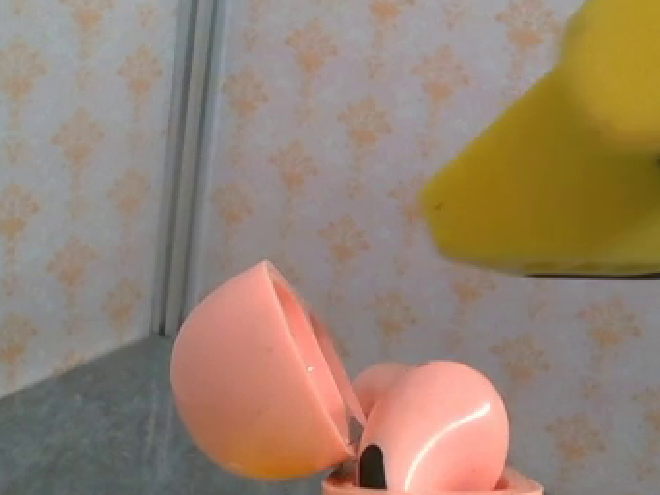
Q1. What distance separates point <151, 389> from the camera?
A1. 762 millimetres.

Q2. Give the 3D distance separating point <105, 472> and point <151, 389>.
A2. Looks like 142 millimetres.

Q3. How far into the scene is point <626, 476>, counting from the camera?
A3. 697 millimetres from the camera.

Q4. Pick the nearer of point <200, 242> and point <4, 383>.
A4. I'd say point <4, 383>.

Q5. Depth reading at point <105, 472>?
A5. It's roughly 627 millimetres from the lens.

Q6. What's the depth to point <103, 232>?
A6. I'd say 809 millimetres.

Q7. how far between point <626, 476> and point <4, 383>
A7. 598 millimetres or so.

